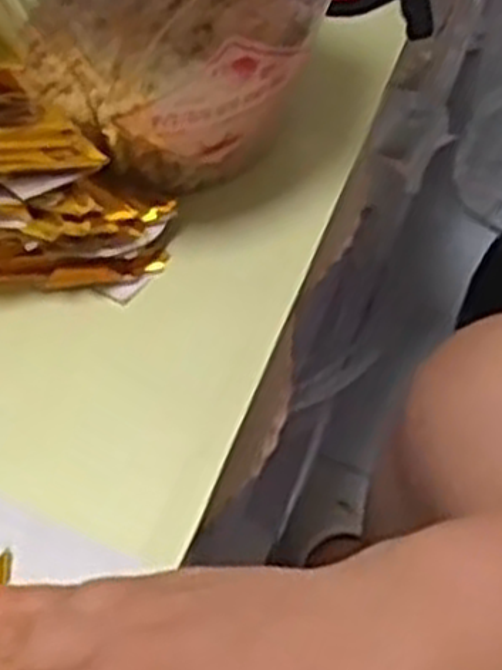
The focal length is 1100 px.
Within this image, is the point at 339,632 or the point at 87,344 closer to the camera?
the point at 339,632

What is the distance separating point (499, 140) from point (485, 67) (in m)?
0.082

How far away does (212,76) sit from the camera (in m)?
0.381

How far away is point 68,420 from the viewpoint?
16.52 inches

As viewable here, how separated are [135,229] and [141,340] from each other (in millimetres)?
43

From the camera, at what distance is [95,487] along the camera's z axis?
0.412m

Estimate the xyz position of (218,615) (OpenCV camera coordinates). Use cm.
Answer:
(-1.0, 7.8, 32.3)

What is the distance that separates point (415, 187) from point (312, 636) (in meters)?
0.604

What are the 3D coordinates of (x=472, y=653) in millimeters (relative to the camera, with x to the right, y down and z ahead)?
(59, 84, 315)

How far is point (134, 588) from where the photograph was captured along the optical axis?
0.342 meters

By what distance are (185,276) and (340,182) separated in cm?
9.8

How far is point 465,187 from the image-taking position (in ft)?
3.561

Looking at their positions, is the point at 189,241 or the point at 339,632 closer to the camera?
the point at 339,632

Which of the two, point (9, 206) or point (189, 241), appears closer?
point (9, 206)

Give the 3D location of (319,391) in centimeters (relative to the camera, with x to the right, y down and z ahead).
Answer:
(5.0, 4.0, 83.0)

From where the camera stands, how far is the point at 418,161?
87.2 cm

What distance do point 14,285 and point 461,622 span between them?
0.213m

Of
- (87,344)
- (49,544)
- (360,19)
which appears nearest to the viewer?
(49,544)

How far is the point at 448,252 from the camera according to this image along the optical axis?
109.9 centimetres

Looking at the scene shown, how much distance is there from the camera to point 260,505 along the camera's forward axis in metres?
0.872

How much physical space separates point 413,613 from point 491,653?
0.88 inches

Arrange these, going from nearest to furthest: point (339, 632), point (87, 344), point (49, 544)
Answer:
point (339, 632) → point (49, 544) → point (87, 344)

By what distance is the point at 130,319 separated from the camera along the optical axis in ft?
1.413
